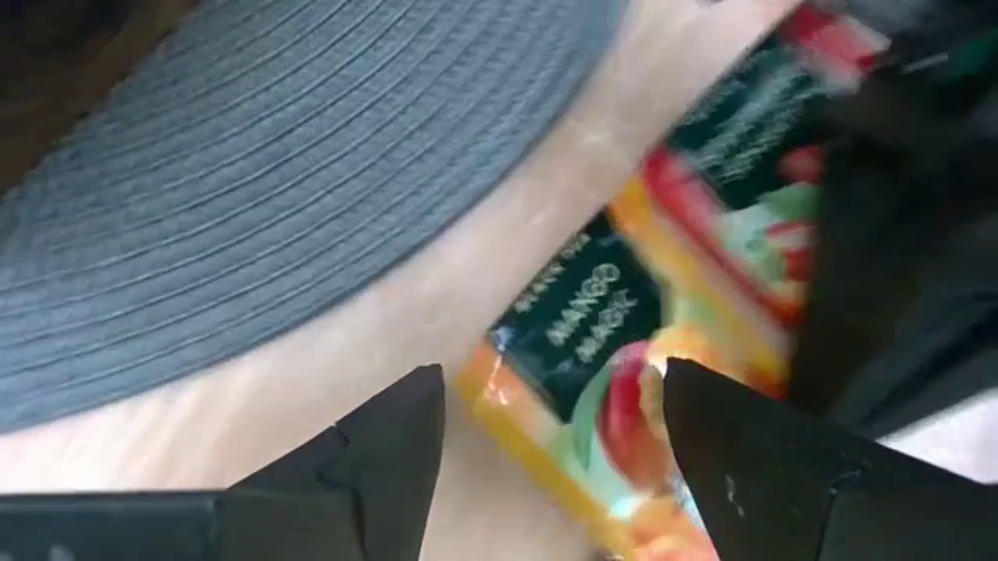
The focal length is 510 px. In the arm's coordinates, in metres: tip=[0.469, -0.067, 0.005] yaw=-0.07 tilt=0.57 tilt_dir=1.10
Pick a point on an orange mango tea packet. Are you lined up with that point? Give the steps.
Orange mango tea packet: pixel (601, 351)
Spot straight below the gripper: (550, 373)
Offset right in the picture ≈ 0.012 m
Offset up in the picture ≈ 0.005 m
Picture right, in the arm's axes = (cos(yaw), sin(yaw)) = (cos(-0.07), sin(-0.07)) = (0.998, -0.070)
Picture up, in the arm's axes = (-sin(yaw), cos(yaw)) = (0.070, 0.998)
Move = offset right × picture right + offset up × picture up = 0.012 × (0.998, -0.070) + 0.005 × (0.070, 0.998) = (0.012, 0.004) m
Goal = tip + move = (0.469, -0.067) + (0.012, 0.004) = (0.481, -0.063) m
Distance to move = √(0.012² + 0.004²) = 0.013 m
Lined up (within 0.02 m)? 0.013 < 0.02, so yes
